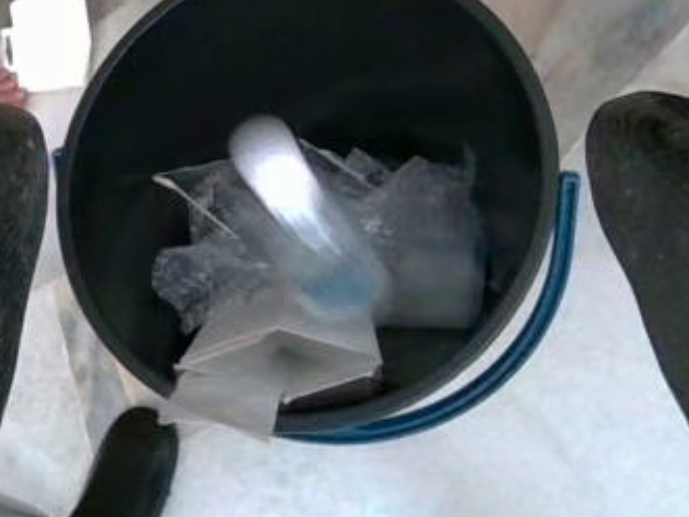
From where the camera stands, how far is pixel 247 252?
611 mm

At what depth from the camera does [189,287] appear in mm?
567

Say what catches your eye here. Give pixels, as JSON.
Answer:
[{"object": "round black rubbish bin", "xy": [310, 28]}]

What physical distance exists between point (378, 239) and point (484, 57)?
194 millimetres

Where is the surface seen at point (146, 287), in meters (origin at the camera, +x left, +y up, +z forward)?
(0.139, -0.019, 0.576)

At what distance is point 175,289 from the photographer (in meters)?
0.569

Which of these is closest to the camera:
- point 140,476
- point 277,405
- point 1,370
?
point 1,370

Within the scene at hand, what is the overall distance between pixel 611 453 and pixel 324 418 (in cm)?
29.8

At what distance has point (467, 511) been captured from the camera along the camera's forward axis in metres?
0.692

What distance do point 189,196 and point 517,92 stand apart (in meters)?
0.270

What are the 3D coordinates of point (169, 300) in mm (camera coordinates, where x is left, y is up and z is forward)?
(123, -28, 574)

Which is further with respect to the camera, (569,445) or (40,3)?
(40,3)

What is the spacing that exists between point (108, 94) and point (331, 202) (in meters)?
0.193

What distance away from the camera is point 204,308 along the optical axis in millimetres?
556

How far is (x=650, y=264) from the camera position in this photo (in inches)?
3.65

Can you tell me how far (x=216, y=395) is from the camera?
503mm

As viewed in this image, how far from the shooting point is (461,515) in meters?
0.693

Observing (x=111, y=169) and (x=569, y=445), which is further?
(x=569, y=445)
